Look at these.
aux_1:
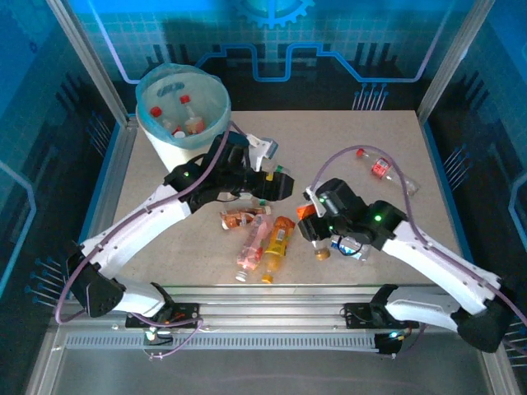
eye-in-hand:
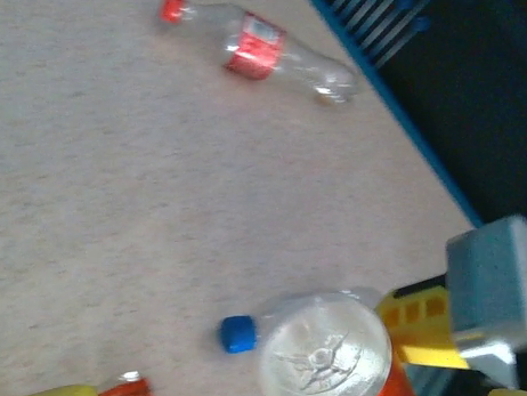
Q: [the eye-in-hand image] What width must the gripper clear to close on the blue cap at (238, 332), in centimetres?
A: 3.1 cm
